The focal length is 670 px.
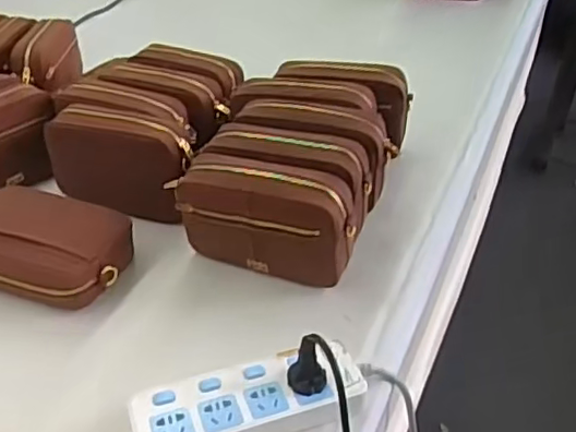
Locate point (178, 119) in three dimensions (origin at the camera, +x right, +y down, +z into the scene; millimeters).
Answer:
(-135, -119, 826)

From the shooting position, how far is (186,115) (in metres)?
0.84

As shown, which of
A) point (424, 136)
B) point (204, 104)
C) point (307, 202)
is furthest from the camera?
point (424, 136)

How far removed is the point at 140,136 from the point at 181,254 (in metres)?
0.15

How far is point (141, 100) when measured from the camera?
0.84 metres

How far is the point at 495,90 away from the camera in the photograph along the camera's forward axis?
1089mm

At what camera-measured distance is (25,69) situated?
99.2 cm

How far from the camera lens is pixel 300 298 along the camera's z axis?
718mm

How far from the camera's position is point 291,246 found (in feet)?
2.27

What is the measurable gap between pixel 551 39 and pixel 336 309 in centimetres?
142.5

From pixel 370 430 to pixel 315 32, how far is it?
3.214 ft

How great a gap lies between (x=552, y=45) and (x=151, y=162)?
1.44 metres

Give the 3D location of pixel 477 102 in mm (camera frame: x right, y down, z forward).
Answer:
(293, -177, 1056)

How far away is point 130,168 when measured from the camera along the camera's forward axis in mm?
799

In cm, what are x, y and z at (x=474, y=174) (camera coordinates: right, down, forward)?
(25.1, -5.7, 92.0)

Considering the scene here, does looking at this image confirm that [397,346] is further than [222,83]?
No

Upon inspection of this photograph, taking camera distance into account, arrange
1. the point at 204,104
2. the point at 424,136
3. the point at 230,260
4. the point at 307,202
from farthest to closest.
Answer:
the point at 424,136 > the point at 204,104 > the point at 230,260 > the point at 307,202

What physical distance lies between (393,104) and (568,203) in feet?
4.19

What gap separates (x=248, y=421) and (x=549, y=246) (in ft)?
5.32

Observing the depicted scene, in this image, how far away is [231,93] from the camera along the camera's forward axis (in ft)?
2.92

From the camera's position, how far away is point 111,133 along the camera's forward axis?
0.79 metres

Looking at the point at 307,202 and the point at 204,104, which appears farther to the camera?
the point at 204,104

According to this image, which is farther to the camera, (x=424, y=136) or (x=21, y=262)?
(x=424, y=136)
